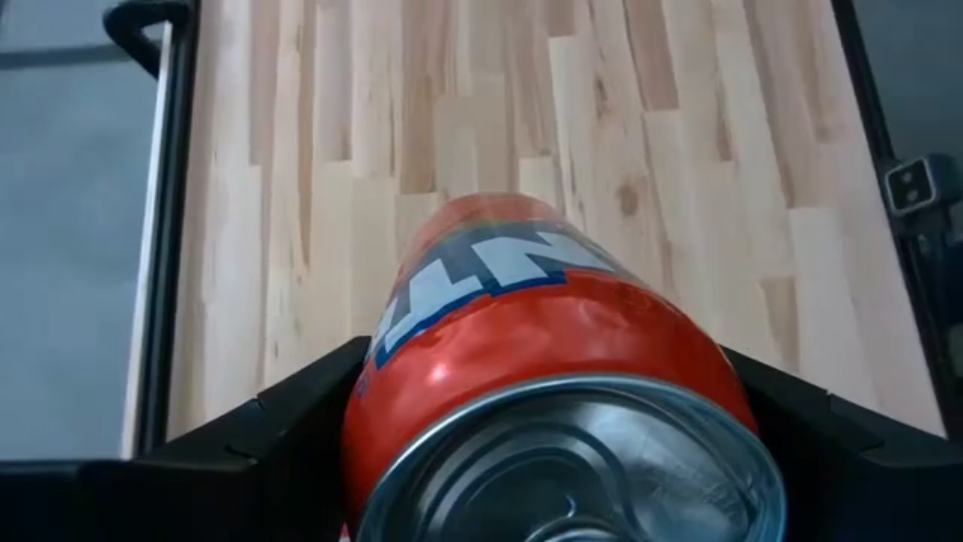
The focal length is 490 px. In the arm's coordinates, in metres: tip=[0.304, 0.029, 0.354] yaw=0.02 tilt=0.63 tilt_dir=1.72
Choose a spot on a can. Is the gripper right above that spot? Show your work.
Can: pixel (549, 423)
Spot straight below the gripper: (529, 360)
Gap right in the image ≈ 0.002 m
Gap up in the image ≈ -0.012 m
Image right, in the arm's axes = (cos(yaw), sin(yaw)) = (cos(0.02), sin(0.02)) = (1.000, 0.020)
Image up, in the arm's axes = (-sin(yaw), cos(yaw)) = (-0.020, 1.000)
Move = gap right × image right + gap up × image up = 0.002 × (1.000, 0.020) + (-0.012) × (-0.020, 1.000) = (0.002, -0.012) m
Target = tip + move = (0.304, 0.029) + (0.002, -0.012) = (0.306, 0.017) m
Distance to move = √(0.002² + (-0.012)²) = 0.012 m
Lined up (within 0.02 m)? 0.012 < 0.02, so yes
